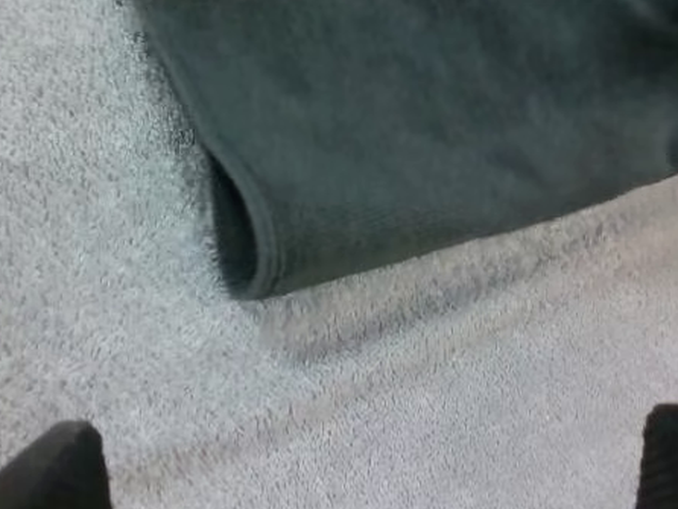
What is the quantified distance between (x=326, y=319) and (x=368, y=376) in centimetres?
2.7

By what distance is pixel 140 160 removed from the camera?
31.6 cm

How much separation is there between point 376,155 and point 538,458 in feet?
0.47

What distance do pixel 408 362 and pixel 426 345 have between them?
0.01m

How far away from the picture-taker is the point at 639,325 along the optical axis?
1.428 ft

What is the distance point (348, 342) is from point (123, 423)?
0.298 feet

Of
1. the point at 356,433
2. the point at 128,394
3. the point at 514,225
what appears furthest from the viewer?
the point at 514,225

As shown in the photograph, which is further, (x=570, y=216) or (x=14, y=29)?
(x=570, y=216)

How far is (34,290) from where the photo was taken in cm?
28.9

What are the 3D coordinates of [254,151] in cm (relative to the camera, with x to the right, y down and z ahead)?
(-3.0, -3.7, 33.0)

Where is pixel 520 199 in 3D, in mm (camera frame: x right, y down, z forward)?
(78, -23, 396)

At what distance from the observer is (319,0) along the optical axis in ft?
1.17

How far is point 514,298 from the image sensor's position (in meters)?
0.40

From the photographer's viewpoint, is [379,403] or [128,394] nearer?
[128,394]

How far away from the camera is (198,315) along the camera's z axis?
31.6 centimetres

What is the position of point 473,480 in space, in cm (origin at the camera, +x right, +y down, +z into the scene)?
(5.3, 8.9, 36.7)

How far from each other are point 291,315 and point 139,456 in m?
0.07

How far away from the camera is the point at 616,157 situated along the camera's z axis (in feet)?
1.41

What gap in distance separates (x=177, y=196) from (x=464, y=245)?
0.13 metres

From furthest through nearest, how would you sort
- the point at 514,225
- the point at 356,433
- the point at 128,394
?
the point at 514,225
the point at 356,433
the point at 128,394

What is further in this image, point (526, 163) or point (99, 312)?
point (526, 163)

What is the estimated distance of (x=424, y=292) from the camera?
37.0cm

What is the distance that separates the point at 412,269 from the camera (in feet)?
1.21
